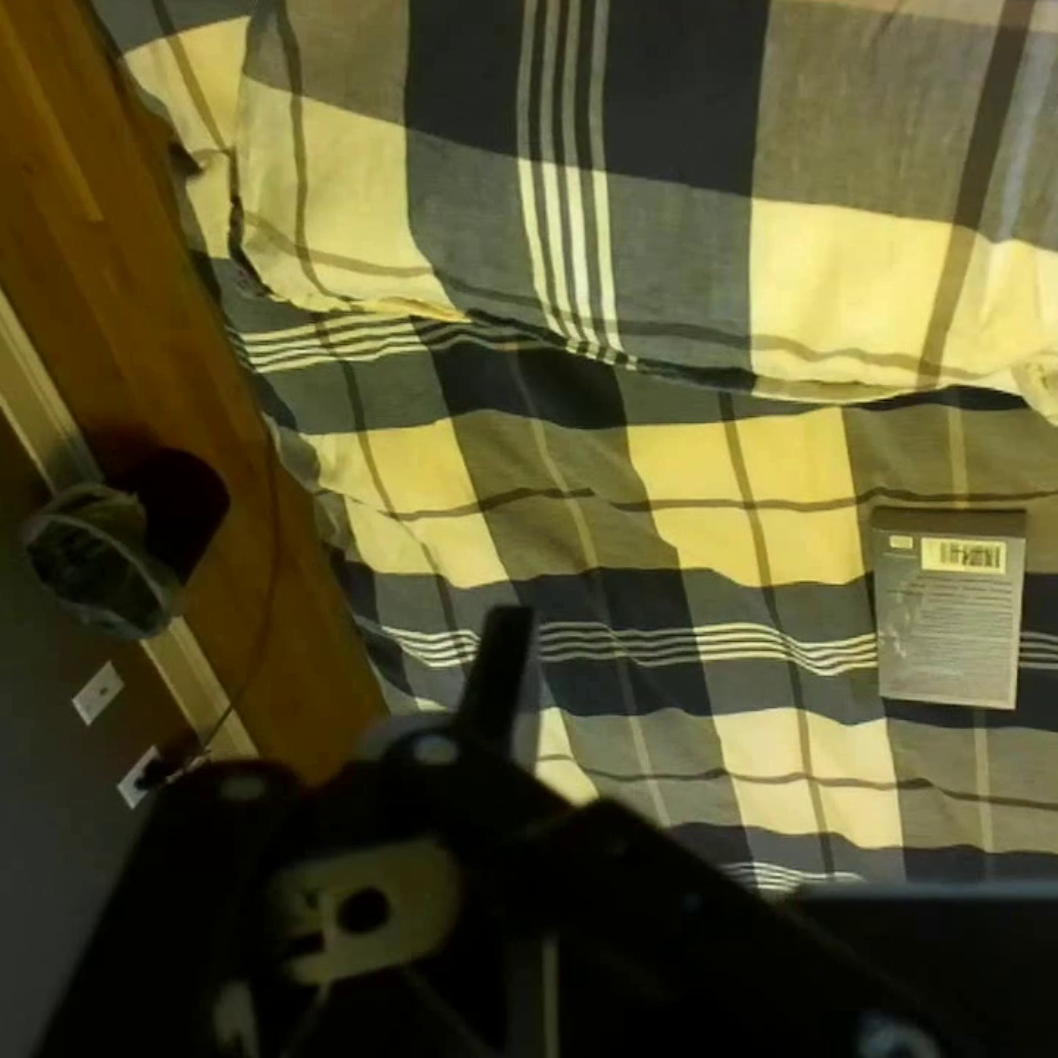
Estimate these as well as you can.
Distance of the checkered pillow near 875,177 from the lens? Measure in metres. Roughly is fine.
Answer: The depth is 0.38 m.
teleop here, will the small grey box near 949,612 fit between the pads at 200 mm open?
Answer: Yes.
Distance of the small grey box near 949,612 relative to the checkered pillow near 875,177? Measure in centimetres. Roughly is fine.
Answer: That's roughly 49 cm.
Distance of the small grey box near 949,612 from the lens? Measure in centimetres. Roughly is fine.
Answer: It's 81 cm away.
